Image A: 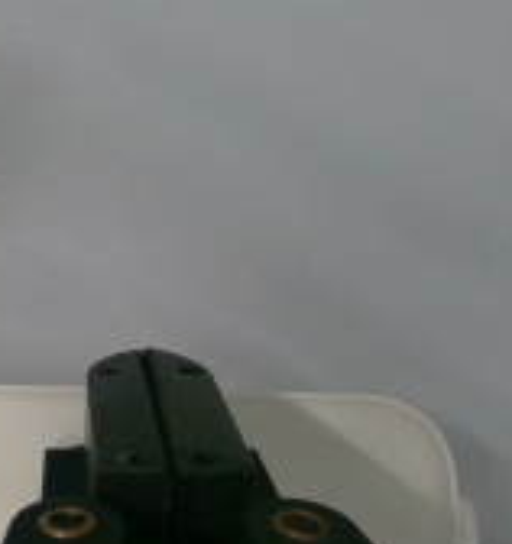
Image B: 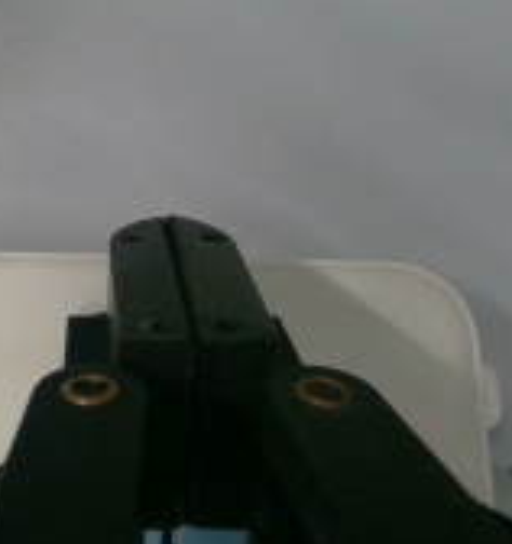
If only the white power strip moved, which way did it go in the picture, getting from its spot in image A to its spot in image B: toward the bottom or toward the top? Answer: toward the top
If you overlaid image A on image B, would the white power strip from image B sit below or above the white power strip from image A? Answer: above
